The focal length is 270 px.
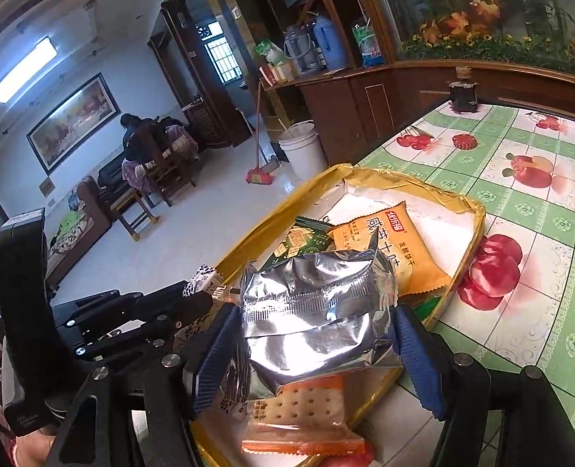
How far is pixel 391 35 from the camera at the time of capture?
3.270ft

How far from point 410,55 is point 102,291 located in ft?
10.298

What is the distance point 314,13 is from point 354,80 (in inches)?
26.41

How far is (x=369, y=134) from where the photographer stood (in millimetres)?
1399

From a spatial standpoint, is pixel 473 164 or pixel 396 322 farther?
pixel 473 164

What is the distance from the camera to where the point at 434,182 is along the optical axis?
28.8 cm

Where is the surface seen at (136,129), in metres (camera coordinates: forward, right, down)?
(2.444, -1.703, -1.136)

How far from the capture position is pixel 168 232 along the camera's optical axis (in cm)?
241.8

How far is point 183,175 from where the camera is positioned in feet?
10.123

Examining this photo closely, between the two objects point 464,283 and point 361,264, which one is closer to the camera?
point 361,264

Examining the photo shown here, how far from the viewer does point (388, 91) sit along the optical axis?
3.929 ft

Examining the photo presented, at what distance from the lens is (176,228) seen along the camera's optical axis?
2415mm

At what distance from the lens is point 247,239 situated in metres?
0.272

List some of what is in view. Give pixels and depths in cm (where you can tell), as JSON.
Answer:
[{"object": "counter", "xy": [567, 277]}, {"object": "foil bag", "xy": [317, 311], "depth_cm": 10.7}]

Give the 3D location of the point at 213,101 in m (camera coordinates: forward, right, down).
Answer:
(3.281, -1.060, -1.825)

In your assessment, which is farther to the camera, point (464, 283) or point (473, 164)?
point (473, 164)

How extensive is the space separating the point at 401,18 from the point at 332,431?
152.9 centimetres

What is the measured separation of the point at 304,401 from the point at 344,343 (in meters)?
0.057
